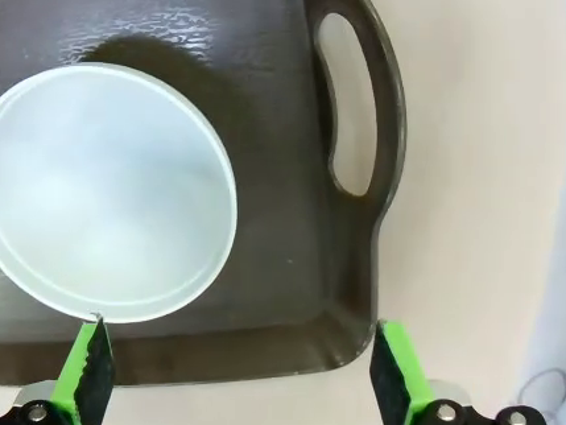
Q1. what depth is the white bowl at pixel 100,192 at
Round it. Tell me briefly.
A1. I'd say 22 cm.

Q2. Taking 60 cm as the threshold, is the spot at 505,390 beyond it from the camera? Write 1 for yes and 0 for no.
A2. 0

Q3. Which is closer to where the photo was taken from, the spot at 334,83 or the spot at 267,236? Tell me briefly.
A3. The spot at 334,83 is closest.

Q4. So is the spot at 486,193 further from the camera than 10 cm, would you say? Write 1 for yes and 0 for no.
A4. 1

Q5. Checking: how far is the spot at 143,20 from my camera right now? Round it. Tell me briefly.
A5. It's roughly 20 cm from the lens.

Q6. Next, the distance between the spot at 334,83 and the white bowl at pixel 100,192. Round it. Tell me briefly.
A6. Approximately 12 cm.

